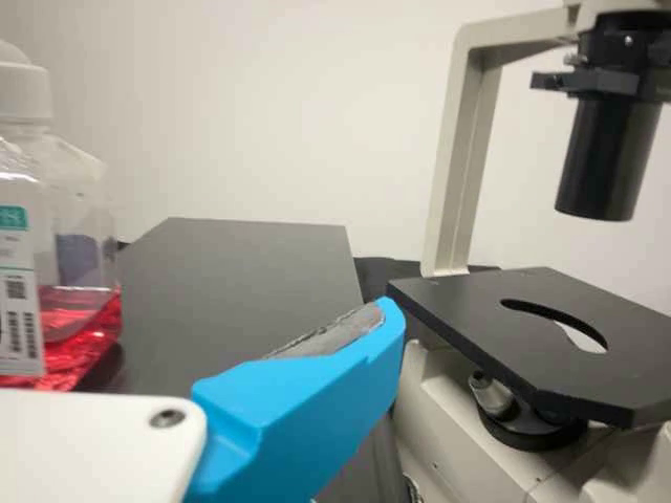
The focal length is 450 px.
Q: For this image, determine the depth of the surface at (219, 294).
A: Approximately 391 mm
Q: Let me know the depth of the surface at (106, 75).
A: Approximately 956 mm
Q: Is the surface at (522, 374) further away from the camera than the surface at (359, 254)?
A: No
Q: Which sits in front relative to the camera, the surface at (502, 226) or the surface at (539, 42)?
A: The surface at (539, 42)
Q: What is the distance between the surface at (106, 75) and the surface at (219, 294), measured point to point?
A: Approximately 788 mm
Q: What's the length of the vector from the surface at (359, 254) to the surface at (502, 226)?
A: Approximately 334 mm
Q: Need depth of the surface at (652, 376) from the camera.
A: Approximately 260 mm
